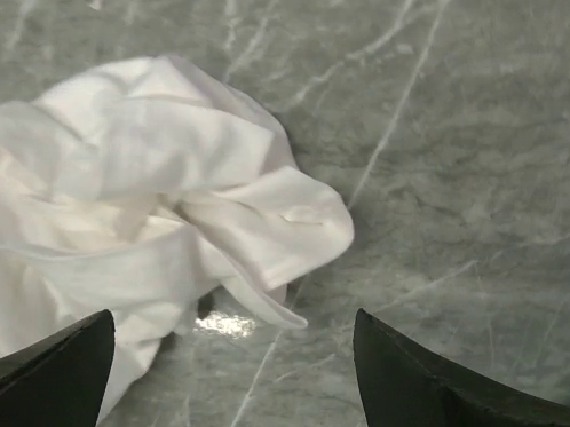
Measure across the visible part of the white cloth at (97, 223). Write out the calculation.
Actual span ≈ 18.8 cm
Edges: (41, 97), (155, 352)
Span in pixels = √((155 - 41)² + (352 - 97)²) = 279 px
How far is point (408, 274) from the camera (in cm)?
28.2
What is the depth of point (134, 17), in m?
0.293
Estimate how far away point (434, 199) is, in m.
0.272
